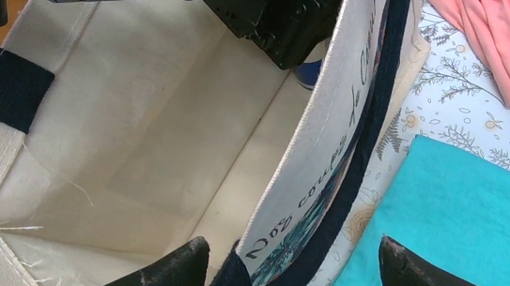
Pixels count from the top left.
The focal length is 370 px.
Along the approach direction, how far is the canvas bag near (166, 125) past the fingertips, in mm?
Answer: 158 mm.
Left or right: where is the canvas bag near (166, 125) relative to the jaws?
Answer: Hmm, left.
